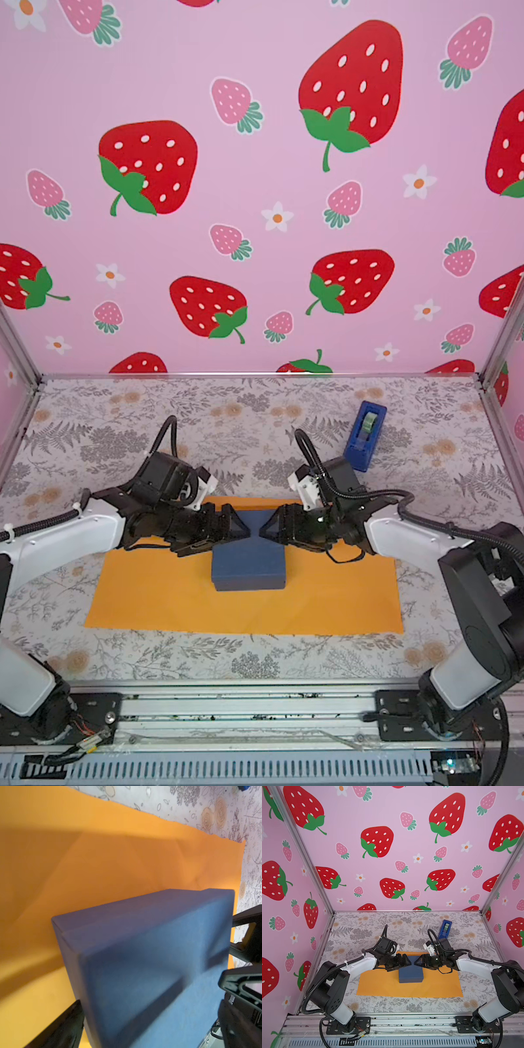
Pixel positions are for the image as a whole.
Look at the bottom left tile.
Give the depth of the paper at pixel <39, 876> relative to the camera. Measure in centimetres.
10.8 cm
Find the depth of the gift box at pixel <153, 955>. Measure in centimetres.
7.6 cm
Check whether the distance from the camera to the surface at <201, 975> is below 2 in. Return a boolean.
false
